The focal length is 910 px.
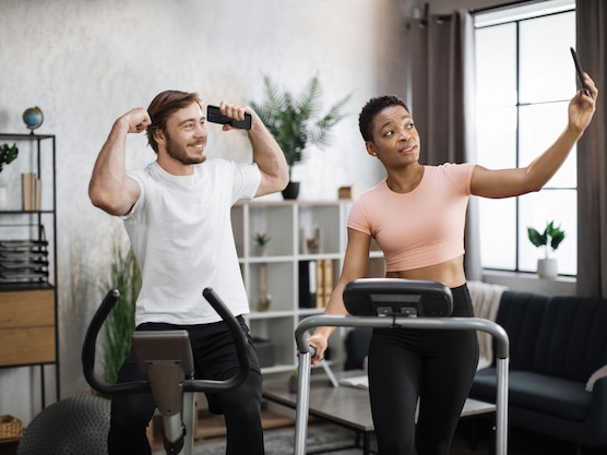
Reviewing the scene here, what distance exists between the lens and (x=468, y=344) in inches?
111

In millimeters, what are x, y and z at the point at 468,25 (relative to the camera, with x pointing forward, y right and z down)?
(6225, 1123, -1371)

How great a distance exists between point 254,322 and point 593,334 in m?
2.21

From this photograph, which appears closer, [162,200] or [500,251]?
[162,200]

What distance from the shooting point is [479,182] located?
2860mm

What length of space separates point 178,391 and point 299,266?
12.4 feet

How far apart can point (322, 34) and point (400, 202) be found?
3.73 metres

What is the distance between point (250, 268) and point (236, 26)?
1615 mm

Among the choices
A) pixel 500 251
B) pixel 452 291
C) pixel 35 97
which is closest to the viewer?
pixel 452 291

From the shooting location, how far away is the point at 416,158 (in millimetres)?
2928

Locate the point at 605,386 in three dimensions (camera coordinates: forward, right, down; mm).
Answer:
(4502, 1480, 781)

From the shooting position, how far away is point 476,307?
584cm

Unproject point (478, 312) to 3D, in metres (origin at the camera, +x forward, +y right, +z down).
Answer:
(5.81, 1.11, 0.54)

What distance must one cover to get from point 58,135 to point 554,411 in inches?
127

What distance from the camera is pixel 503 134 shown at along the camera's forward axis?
20.8ft

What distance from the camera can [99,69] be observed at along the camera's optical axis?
5.57 meters

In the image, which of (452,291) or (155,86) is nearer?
(452,291)

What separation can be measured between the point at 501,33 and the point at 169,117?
384cm

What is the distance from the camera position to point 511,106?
6275mm

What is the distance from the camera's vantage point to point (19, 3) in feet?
17.6

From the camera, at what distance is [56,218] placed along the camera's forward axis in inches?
211

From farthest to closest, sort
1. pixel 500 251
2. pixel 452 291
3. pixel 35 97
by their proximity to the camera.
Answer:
pixel 500 251 → pixel 35 97 → pixel 452 291

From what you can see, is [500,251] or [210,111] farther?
[500,251]
